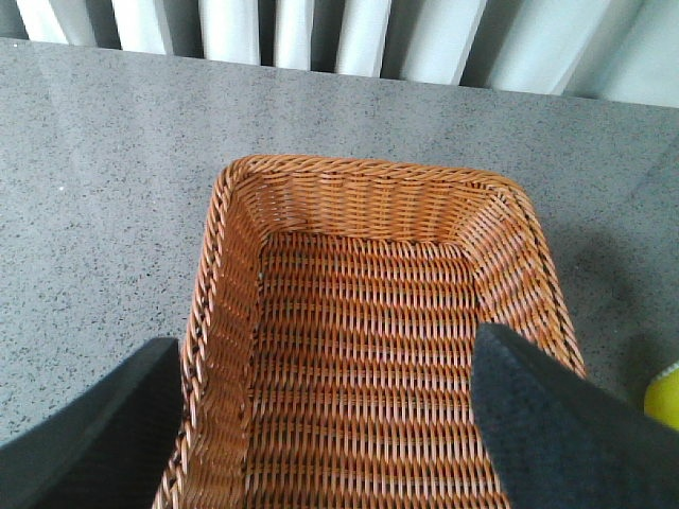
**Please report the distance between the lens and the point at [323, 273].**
40.7 cm, roughly.

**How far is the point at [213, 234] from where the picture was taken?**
35.5 cm, roughly.

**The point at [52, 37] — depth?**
That's 55.5 cm.

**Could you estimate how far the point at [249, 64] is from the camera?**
That's 58.6 cm.

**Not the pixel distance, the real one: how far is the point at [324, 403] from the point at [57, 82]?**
They're about 41.9 cm apart.

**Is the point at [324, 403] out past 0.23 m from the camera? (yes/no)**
yes

